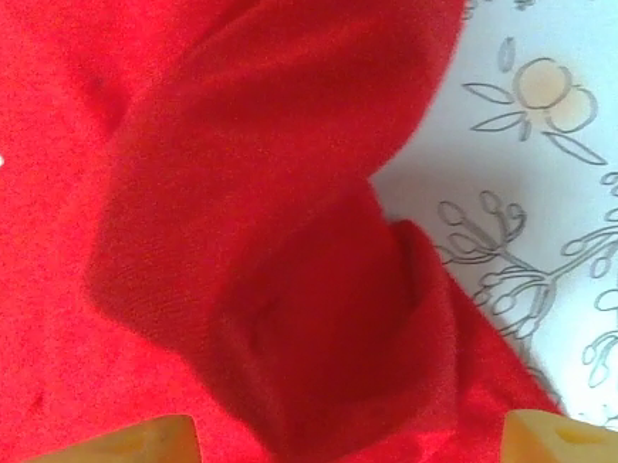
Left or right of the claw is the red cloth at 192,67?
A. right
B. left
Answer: B. left
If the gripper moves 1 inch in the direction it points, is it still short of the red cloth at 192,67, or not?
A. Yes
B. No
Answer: B. No
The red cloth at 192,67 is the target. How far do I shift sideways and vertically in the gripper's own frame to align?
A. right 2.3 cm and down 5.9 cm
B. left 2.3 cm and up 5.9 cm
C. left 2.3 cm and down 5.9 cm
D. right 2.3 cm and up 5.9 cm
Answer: B. left 2.3 cm and up 5.9 cm
